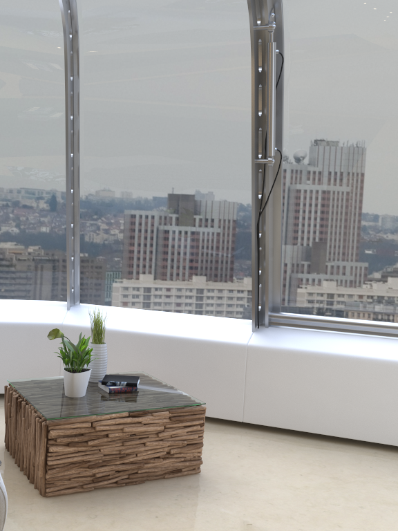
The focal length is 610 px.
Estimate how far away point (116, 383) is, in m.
3.79
